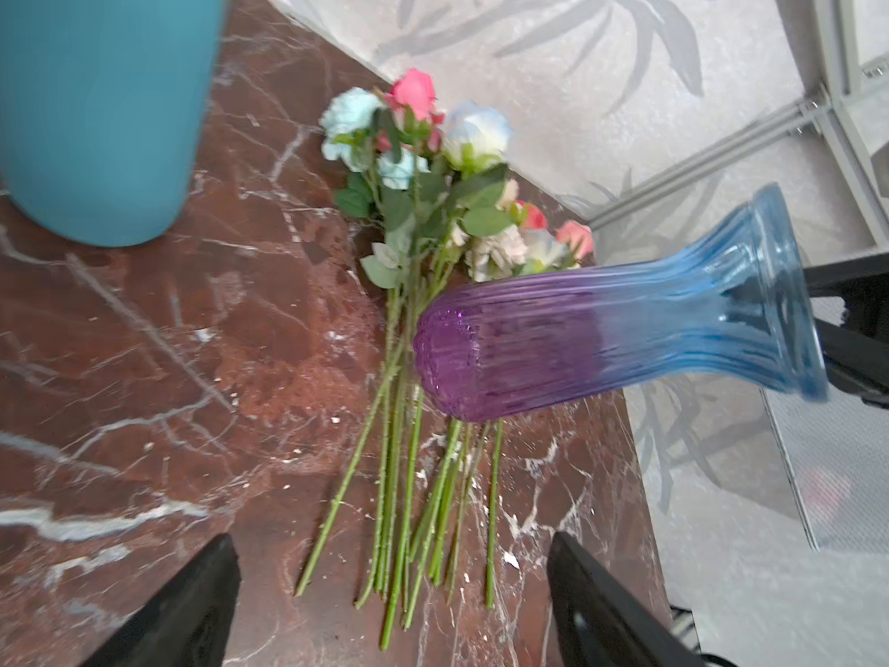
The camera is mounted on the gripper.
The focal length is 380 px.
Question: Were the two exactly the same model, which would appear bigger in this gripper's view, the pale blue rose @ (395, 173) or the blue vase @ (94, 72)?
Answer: The blue vase.

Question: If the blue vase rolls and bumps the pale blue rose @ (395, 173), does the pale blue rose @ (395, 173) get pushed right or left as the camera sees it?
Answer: Right.

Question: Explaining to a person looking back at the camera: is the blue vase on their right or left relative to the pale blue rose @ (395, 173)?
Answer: Right.

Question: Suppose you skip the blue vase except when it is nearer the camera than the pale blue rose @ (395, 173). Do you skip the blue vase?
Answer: No.

